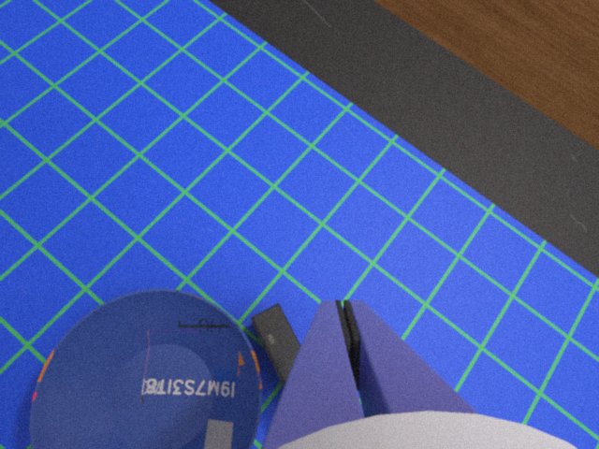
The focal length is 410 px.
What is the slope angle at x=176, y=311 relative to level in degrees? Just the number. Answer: 47
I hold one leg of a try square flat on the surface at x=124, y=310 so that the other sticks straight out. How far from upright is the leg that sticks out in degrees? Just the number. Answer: 50
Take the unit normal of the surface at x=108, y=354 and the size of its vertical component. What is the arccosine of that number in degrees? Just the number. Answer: 44
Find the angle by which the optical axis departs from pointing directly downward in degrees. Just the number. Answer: 20
